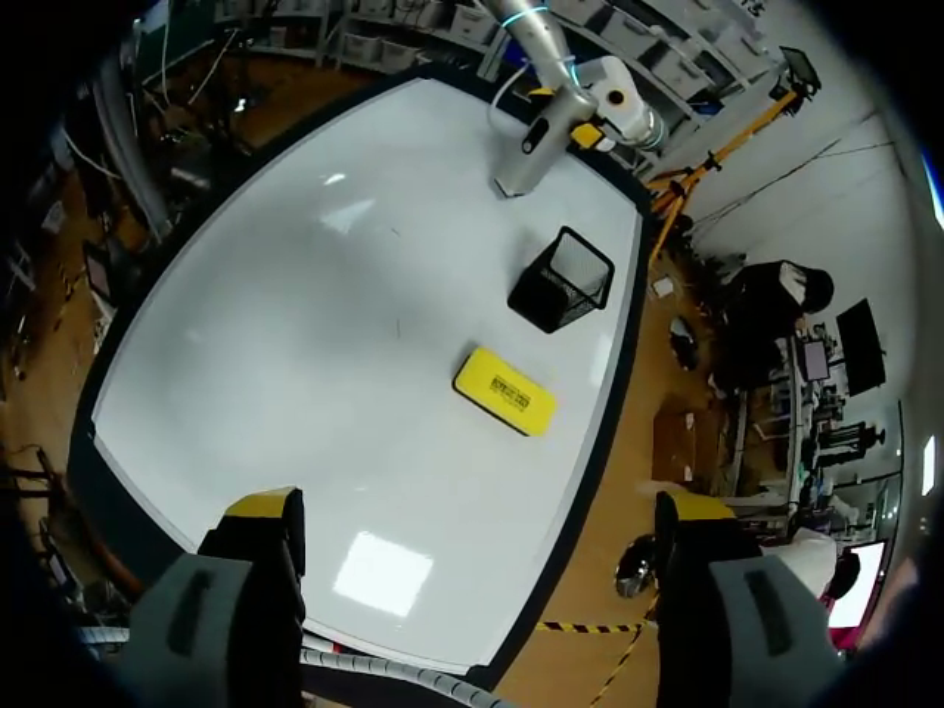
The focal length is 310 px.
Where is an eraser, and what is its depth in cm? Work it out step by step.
Location: (505, 390)
Endpoints: (464, 364), (550, 423)
Size in pixels = sqrt((550 - 464)^2 + (423 - 364)^2) = 104 px
Actual size ≈ 11.2 cm
Depth = focal length * actual size / size in pixels = 310 * 11.2 / 104 = 33.4 cm
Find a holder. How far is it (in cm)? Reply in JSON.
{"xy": [561, 282], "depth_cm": 29.7}
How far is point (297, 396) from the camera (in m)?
0.265
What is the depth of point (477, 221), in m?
0.393
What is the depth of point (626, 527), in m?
1.267
